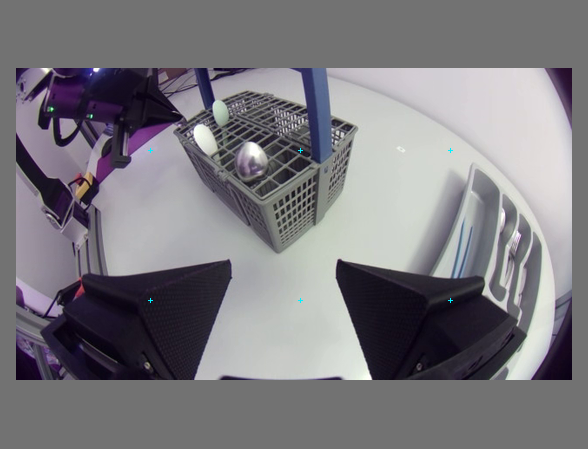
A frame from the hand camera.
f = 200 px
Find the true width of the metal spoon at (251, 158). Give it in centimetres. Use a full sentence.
Measured across, the metal spoon at (251, 158) comes to 2.7 centimeters.
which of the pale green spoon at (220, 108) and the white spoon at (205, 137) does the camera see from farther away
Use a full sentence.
Depth comparison of the pale green spoon at (220, 108) and the white spoon at (205, 137): the farther is the pale green spoon.
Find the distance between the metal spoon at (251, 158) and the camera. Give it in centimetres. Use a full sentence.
Relative to the camera, the metal spoon at (251, 158) sits at a depth of 15.3 centimeters.
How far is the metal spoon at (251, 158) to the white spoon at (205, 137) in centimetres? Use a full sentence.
The Euclidean distance from the metal spoon at (251, 158) to the white spoon at (205, 137) measures 7.0 centimeters.
